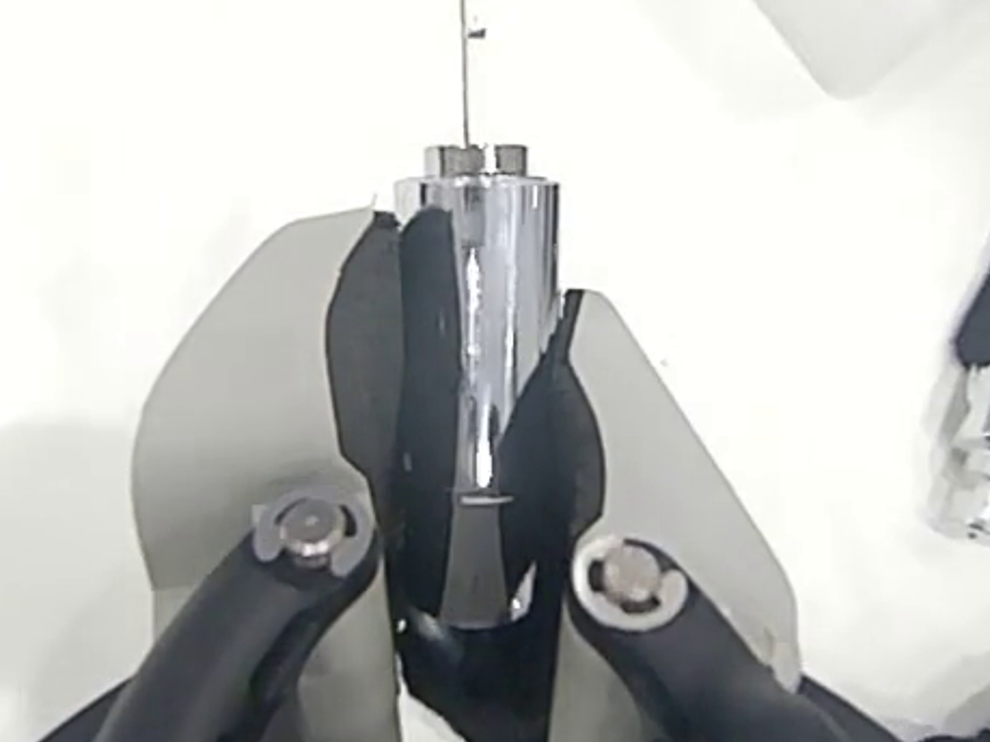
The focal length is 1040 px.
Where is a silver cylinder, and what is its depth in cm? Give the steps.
Location: (477, 214)
Opposite edges: (476, 147), (486, 628)
Size in the image = √((486 - 476)² + (628 - 147)²) = 481 px
Physical size ≈ 5.2 cm
Distance = focal length · physical size / size in the image = 1040 · 5.2 / 481 = 11.2 cm
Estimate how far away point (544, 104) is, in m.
0.193
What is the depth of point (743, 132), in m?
0.205
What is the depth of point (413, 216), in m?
0.112
